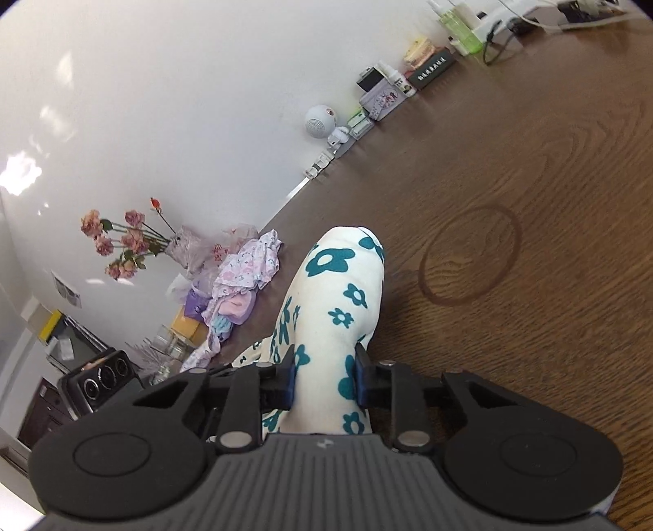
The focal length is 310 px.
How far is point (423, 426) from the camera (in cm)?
6.0
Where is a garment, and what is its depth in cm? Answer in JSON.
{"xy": [236, 306], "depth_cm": 50.6}
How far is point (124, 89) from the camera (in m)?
0.660
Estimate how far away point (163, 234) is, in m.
1.000
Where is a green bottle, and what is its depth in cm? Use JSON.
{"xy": [465, 36], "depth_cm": 37.3}
